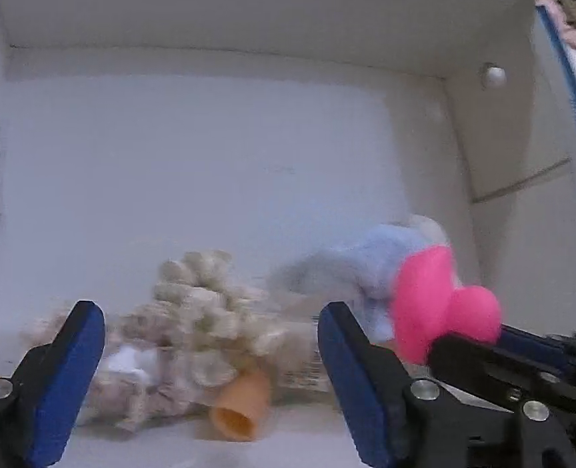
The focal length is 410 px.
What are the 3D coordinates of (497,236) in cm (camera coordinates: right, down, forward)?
(16.0, 0.5, 28.4)

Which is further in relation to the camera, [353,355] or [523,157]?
[523,157]

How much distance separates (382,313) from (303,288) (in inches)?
1.77

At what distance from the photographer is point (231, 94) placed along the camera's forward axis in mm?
240

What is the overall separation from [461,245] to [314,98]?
152 mm

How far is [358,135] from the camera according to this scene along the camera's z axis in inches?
10.64

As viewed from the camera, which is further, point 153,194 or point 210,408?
point 153,194

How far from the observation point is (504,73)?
260 mm

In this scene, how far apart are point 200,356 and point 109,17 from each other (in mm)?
187

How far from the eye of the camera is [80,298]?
7.25 inches

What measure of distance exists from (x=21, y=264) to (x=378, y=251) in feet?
0.59

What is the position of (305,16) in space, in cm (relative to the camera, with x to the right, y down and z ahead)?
(1.5, -12.9, 22.3)

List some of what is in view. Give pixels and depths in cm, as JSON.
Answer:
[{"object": "beige plush toy", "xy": [209, 326], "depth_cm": 18.5}, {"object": "light blue plush", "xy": [376, 266], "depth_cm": 20.2}, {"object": "pink rubber duck", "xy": [436, 306], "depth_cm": 15.0}]

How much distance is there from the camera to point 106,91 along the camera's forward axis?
0.21 meters

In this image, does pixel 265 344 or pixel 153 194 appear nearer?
pixel 265 344

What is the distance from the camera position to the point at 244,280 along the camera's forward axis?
218 millimetres

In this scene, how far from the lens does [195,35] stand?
22.4 centimetres

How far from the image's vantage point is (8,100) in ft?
0.61
